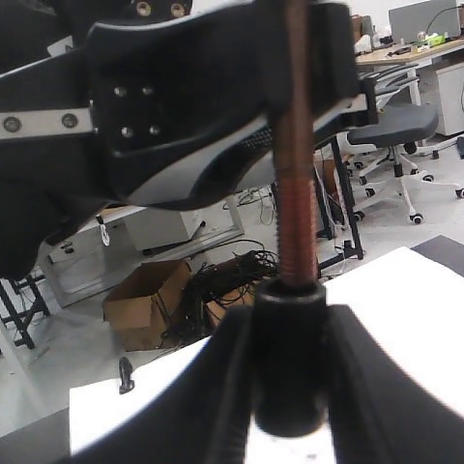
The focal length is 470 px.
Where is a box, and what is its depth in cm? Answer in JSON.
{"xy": [139, 308], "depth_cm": 198.9}
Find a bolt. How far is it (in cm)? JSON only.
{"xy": [13, 125], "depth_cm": 14.4}
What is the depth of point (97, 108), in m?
0.143
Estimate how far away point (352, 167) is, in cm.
326.0
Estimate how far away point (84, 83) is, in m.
0.148
